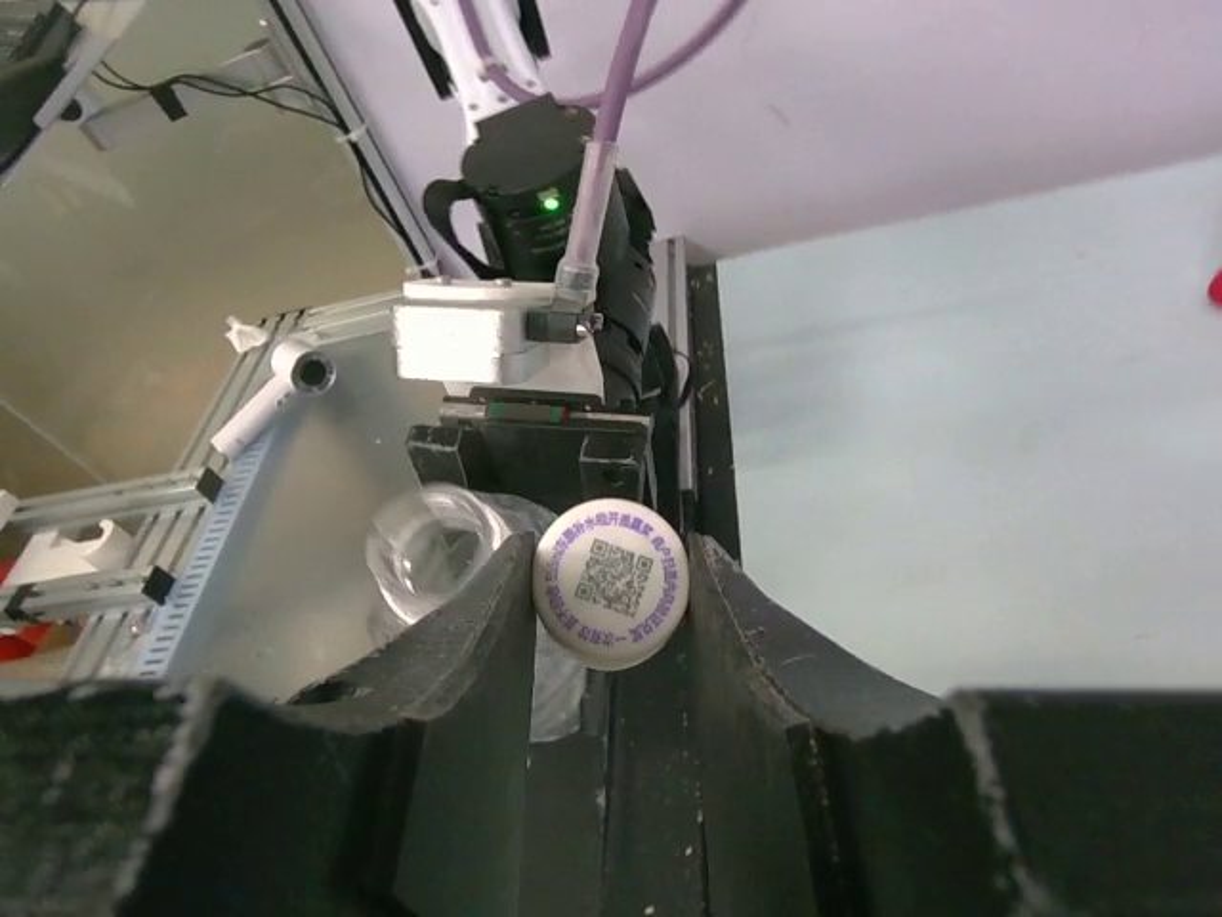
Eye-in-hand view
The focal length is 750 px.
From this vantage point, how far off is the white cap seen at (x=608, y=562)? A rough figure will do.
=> 0.13 meters.
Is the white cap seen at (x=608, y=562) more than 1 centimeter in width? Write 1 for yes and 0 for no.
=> 1
